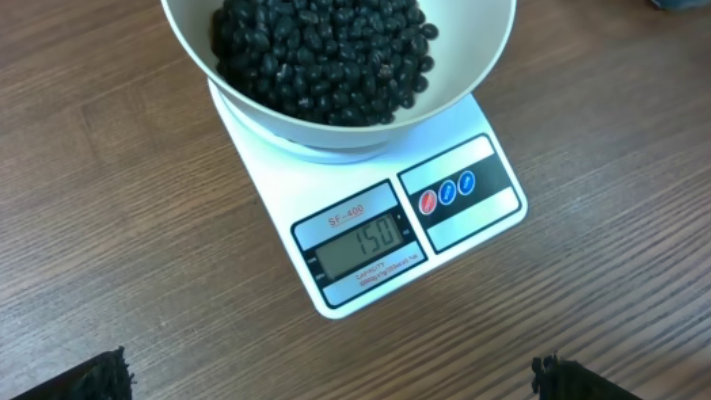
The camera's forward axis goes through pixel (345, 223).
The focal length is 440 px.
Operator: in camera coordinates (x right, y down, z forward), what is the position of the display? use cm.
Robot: (1.8, 0.8, 26.6)
